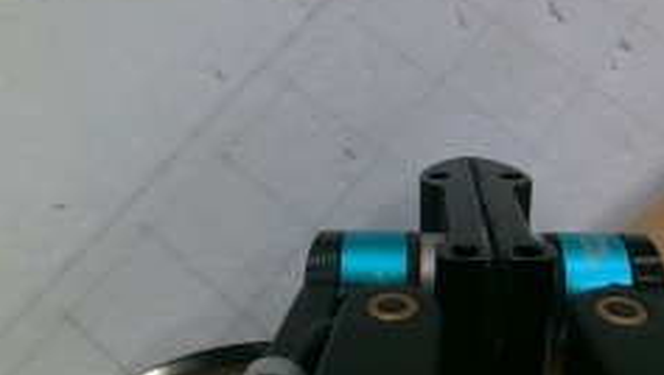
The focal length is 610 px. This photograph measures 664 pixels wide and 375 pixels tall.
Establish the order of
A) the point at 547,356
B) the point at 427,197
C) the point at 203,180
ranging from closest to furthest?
the point at 547,356 < the point at 427,197 < the point at 203,180

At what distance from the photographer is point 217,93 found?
12.4 cm

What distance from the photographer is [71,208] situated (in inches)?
4.67

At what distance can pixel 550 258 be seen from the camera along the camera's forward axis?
7.0cm

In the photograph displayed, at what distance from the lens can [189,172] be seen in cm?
11.9

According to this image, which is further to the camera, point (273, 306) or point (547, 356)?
point (273, 306)

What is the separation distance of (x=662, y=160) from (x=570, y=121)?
20mm

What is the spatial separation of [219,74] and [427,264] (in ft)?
0.223

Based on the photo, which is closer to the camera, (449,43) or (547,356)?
(547,356)

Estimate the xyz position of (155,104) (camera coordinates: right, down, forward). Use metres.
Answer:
(-0.034, -0.016, 0.125)

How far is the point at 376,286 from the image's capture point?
7.1 centimetres

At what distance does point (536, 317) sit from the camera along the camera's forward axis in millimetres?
71

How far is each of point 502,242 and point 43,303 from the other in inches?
3.24

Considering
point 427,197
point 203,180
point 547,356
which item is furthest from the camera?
point 203,180

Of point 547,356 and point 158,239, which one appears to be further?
point 158,239

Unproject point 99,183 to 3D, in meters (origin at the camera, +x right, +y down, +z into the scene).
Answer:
(-0.043, -0.001, 0.120)

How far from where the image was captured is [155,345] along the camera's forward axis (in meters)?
0.109

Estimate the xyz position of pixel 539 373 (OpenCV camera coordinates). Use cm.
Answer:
(2.5, 2.3, 7.2)

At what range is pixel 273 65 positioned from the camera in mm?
126

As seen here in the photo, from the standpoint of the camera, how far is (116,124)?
12.4 centimetres

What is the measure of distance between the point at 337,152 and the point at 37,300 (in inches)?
2.31

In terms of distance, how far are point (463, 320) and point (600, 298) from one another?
17 millimetres
